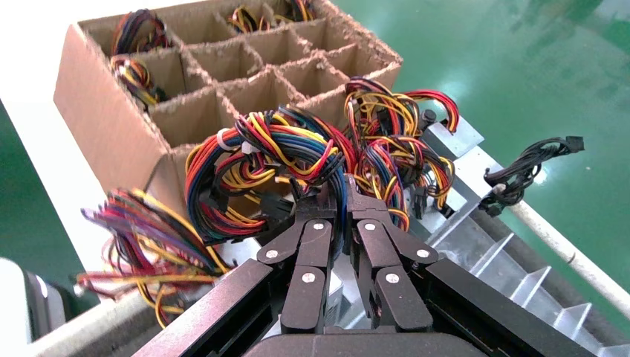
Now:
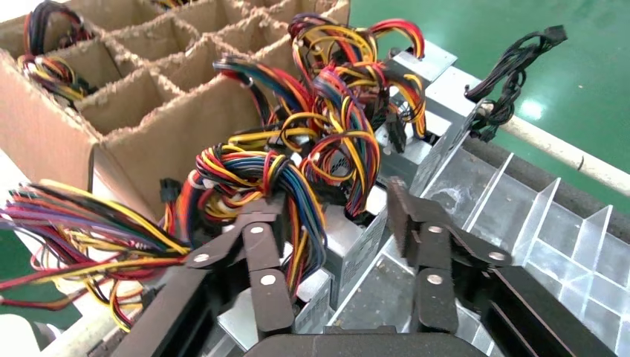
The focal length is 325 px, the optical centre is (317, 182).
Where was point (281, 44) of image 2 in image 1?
[335, 94]
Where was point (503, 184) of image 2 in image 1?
[498, 258]
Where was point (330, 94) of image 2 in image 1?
[380, 168]
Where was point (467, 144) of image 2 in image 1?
[474, 213]
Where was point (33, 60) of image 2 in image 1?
[123, 62]
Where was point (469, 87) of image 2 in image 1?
[489, 170]
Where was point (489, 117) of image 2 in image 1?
[499, 196]
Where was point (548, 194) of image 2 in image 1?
[537, 278]
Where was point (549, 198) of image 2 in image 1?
[537, 283]
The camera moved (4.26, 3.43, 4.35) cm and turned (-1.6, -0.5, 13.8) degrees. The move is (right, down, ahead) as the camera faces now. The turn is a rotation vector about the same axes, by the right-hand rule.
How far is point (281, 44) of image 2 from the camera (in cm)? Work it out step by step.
In image 1: (335, 94)
Lens distortion: small
Without the rotation = (335, 94) rotated by (1.6, 0.5, -13.8) degrees = (315, 82)
Parallax in y = 82 - 44 = 38 px
Pixels from centre = 82 - 182 = -100 px
Depth = (focal length × move down - pixels from centre × move ahead) / parallax = (325 × 3.43 - (-100) × 4.35) / 38 = (1114.75 - (-435)) / 38 = 1549.75 / 38 = 40.8 cm
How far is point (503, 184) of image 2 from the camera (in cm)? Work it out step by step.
In image 1: (498, 258)
Lens distortion: small
Without the rotation = (498, 258) rotated by (1.6, 0.5, -13.8) degrees = (513, 203)
Parallax in y = 203 - 184 = 19 px
Pixels from centre = 203 - 182 = 21 px
Depth = (focal length × move down - pixels from centre × move ahead) / parallax = (325 × 3.43 - 21 × 4.35) / 19 = (1114.75 - 91.35) / 19 = 1023.4 / 19 = 53.9 cm
